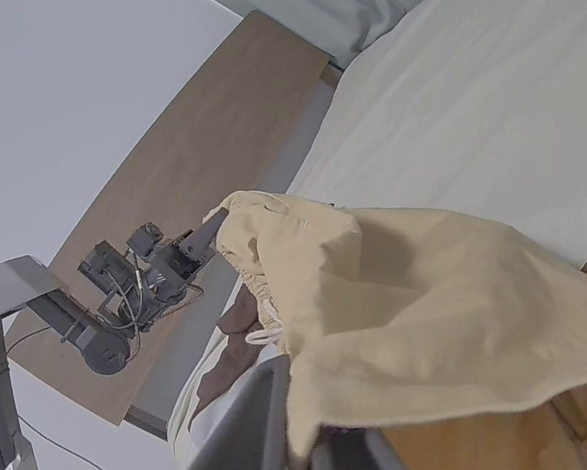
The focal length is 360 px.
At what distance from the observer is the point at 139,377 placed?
37.58 inches

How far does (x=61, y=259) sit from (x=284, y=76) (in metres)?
1.010

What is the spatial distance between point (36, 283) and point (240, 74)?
1059mm

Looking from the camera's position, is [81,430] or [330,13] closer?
[81,430]

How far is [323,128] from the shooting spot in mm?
1188

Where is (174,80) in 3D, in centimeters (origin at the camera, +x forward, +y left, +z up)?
(121.7, 44.1, 55.7)

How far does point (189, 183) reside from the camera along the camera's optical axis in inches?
43.97

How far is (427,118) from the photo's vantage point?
22.71 inches

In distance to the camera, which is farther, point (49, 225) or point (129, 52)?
point (129, 52)

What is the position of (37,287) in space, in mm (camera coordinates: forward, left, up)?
(441, 349, -83)

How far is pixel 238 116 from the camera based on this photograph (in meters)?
1.222

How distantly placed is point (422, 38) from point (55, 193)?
116.2 cm

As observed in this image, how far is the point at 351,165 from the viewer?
77.6cm

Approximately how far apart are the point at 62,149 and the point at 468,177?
116.8 centimetres

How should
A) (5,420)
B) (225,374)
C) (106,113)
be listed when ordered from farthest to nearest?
(106,113), (225,374), (5,420)

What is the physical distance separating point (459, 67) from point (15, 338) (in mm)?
1243

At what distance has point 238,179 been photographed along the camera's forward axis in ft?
3.870

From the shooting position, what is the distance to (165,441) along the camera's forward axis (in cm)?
95.2

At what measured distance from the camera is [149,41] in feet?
3.928

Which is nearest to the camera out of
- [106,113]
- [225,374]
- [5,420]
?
[5,420]

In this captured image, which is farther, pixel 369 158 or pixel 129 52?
pixel 129 52

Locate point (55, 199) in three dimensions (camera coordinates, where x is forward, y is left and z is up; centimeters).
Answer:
(100.6, 74.2, 8.8)

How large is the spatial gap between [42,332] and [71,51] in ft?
3.145
